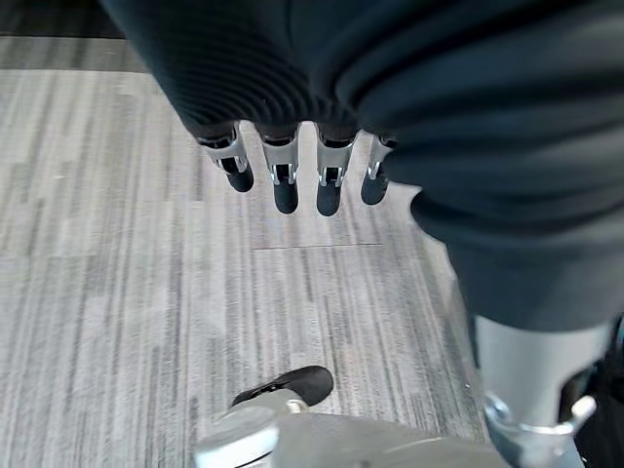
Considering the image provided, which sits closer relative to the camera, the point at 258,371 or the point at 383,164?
the point at 383,164

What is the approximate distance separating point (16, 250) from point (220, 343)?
43.7cm

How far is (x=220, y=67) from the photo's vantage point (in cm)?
6.7

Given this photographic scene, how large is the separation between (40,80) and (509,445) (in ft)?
3.632

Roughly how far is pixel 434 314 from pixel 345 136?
0.597 metres

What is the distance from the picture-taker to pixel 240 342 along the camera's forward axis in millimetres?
583

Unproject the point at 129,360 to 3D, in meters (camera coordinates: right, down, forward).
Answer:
(-0.335, 0.192, 0.548)

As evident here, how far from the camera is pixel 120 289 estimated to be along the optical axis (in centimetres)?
59.1

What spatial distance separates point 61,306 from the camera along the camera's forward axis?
1.861ft

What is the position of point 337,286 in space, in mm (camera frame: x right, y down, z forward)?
(41, 72, 650)

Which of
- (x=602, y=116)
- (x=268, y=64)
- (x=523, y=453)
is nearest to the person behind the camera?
(x=602, y=116)

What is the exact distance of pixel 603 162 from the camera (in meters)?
0.048

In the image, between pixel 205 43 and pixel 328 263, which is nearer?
pixel 205 43

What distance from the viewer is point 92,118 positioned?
28.71 inches

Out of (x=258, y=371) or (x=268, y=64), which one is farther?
(x=258, y=371)

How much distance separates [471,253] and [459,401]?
2.138 feet

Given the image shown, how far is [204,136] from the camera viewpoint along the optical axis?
0.110 metres

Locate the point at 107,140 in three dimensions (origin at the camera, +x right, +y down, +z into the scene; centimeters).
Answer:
(-48.5, -25.7, 71.1)

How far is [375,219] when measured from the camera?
2.375ft

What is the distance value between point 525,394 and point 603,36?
7.8cm

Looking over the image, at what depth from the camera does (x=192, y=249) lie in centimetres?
63.7

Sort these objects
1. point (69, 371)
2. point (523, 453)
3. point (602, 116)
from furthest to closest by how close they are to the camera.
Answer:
point (69, 371) → point (523, 453) → point (602, 116)

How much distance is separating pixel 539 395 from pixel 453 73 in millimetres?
79
